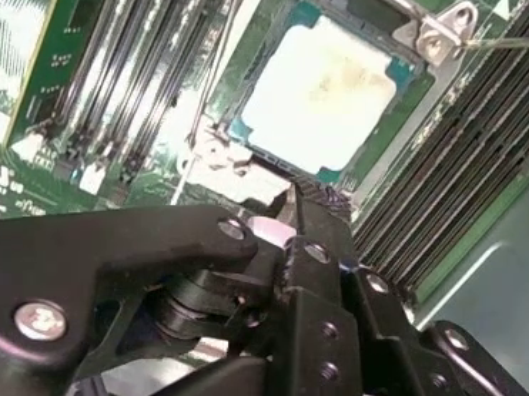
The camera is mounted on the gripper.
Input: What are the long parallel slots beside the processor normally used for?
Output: They normally hold memory modules.
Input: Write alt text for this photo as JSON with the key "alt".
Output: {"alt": "A black robotic gripper over a green computer motherboard with a shiny square processor and rows of long slots."}
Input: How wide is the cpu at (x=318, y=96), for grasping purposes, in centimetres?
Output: 4.3
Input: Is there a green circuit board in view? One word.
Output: Yes
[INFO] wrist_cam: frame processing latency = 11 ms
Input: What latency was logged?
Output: 11 ms
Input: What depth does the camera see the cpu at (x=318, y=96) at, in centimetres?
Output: 19.3
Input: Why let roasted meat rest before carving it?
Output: Resting helps the meat keep its juices when it is cut.
